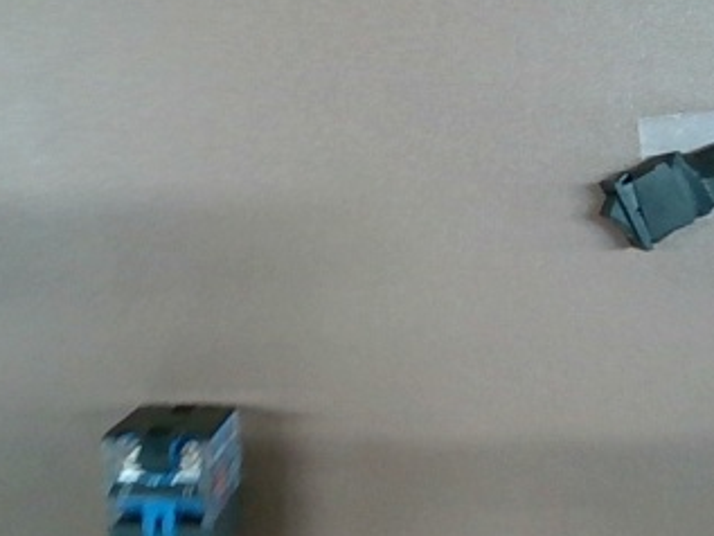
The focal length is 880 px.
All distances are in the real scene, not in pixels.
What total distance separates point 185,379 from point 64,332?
0.040 metres

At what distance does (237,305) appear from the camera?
26.0 centimetres

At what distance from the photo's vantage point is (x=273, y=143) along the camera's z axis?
0.253m

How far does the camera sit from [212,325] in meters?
0.261

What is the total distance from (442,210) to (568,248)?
0.124 feet

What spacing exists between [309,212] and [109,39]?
0.077 m

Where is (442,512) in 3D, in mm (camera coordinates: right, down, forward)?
(26, 73, 264)

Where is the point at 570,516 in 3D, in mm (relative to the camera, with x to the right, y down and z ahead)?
(64, 74, 261)

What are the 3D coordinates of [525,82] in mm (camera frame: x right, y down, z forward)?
(48, -52, 247)

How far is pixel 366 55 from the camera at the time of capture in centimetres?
24.8

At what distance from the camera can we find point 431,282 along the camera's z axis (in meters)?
0.255

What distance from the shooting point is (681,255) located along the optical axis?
0.820 ft

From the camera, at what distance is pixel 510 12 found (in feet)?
0.802

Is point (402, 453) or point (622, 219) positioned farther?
point (402, 453)

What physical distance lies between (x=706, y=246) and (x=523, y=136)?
0.199ft

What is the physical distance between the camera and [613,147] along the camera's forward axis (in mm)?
247

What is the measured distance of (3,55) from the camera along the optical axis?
255mm

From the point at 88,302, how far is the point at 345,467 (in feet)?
0.302

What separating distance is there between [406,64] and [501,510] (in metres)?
0.134
